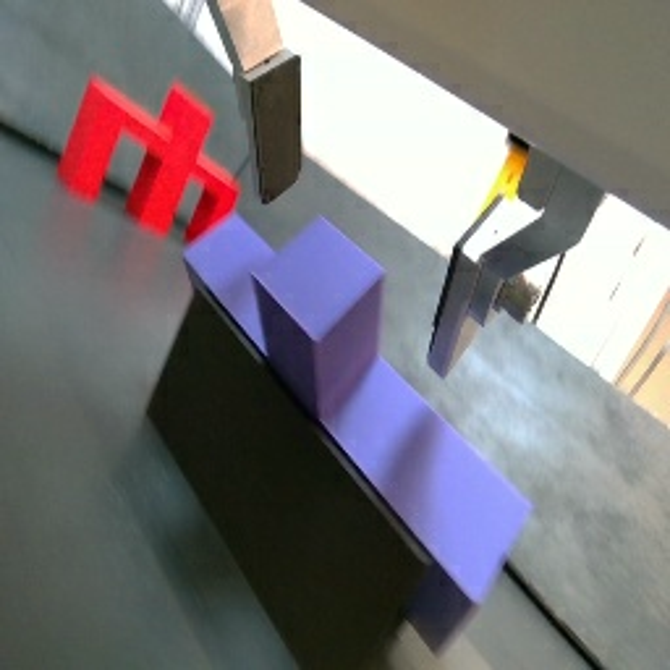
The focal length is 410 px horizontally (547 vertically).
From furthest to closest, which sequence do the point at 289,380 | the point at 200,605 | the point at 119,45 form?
1. the point at 119,45
2. the point at 289,380
3. the point at 200,605

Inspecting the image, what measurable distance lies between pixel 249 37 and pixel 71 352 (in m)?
0.124

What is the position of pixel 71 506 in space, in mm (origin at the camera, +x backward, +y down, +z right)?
(-121, 38, -76)

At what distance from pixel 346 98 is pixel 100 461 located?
0.672 m

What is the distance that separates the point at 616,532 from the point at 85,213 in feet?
1.492

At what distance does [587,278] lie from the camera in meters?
0.480

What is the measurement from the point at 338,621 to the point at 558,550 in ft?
0.859

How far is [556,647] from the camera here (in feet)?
0.874

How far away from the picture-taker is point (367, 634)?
121 millimetres

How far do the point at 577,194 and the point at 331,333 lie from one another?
65mm

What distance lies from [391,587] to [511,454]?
27.6 centimetres

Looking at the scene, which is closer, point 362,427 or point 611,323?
point 362,427

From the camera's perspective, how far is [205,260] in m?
0.182

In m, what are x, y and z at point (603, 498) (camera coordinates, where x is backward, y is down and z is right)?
(-0.335, 0.100, 0.228)

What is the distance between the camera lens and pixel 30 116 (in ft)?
1.110

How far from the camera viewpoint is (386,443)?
136mm

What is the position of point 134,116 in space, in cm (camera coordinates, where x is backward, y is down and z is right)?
(-33.7, -13.8, -15.9)

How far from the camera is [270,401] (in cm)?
14.7

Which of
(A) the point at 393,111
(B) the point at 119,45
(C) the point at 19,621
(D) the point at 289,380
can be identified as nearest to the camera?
(C) the point at 19,621

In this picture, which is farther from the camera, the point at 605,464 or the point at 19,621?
the point at 605,464

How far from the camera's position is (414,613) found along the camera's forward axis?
6.23 inches

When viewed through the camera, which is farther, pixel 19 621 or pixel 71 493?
pixel 71 493

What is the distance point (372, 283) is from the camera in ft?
0.413
